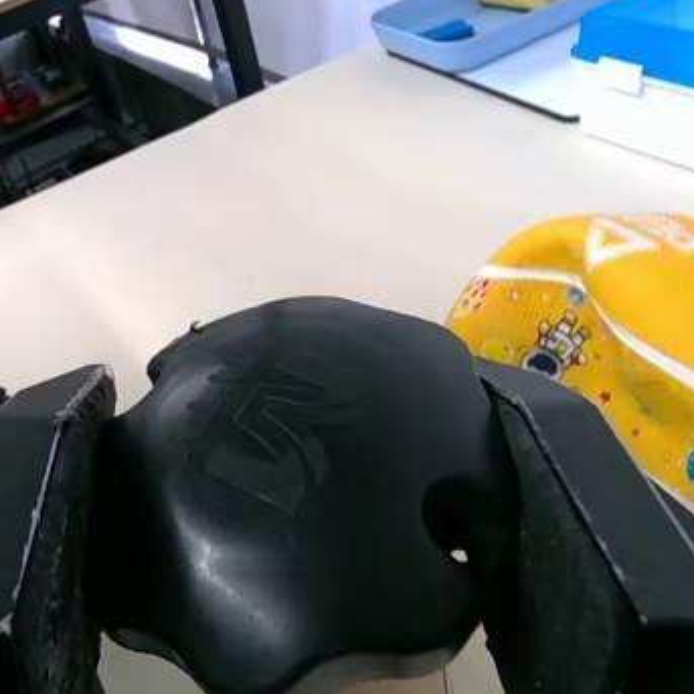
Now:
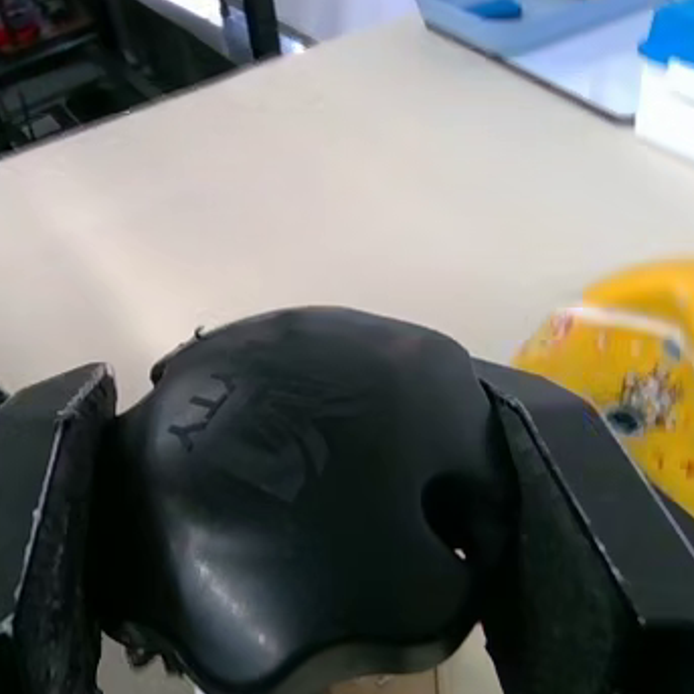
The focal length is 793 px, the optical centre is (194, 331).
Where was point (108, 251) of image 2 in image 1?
[99, 284]
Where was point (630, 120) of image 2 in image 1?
[575, 119]
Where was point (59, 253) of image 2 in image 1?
[55, 290]
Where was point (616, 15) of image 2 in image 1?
[561, 26]
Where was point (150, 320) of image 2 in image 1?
[140, 340]
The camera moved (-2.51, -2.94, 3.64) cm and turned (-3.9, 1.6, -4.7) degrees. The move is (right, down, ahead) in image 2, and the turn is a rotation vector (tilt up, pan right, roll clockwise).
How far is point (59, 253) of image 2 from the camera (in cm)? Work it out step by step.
In image 1: (55, 290)
Lens distortion: small
Without the rotation = (55, 290) rotated by (3.9, -1.6, 4.7) degrees = (37, 223)
Disparity in y = 223 - 253 = -30 px
Pixels from centre = 223 - 331 = -108 px
Depth = (focal length * move down - pixels from centre * move ahead) / disparity = (793 * (-2.94) - (-108) * 3.64) / (-30) = (-2331.42 - (-393.12)) / (-30) = -1938.3 / (-30) = 64.6 cm
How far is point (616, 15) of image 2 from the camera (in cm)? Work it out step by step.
In image 1: (561, 26)
Lens distortion: small
Without the rotation = (561, 26) rotated by (3.9, -1.6, 4.7) degrees = (570, -2)
Disparity in x = 570 - 616 = -46 px
Pixels from centre = 570 - 194 = 376 px
Depth = (focal length * move right - pixels from centre * move ahead) / disparity = (793 * (-2.51) - 376 * 3.64) / (-46) = (-1990.43 - 1368.64) / (-46) = -3359.07 / (-46) = 73.0 cm
